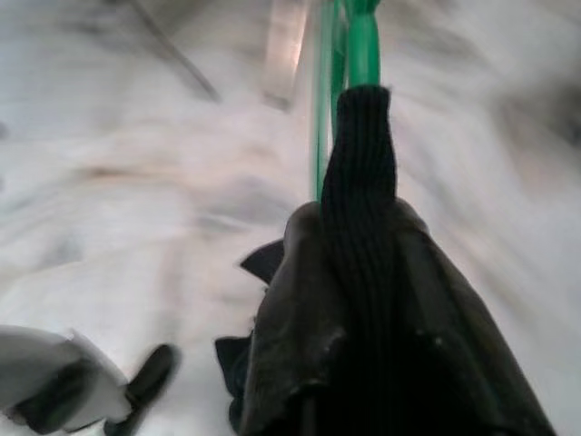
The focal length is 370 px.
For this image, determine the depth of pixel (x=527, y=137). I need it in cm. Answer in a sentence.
The camera is separated from pixel (x=527, y=137) by 92.9 centimetres.
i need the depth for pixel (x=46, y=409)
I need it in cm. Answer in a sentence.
Pixel (x=46, y=409) lies at roughly 37.0 centimetres from the camera.
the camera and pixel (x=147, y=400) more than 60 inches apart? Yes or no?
No
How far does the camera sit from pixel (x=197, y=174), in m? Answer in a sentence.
The camera is separated from pixel (x=197, y=174) by 0.957 metres.
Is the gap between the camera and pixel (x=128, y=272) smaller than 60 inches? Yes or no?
Yes
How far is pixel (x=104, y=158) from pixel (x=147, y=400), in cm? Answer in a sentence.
Pixel (x=147, y=400) lies at a distance from pixel (x=104, y=158) of about 64.6 centimetres.
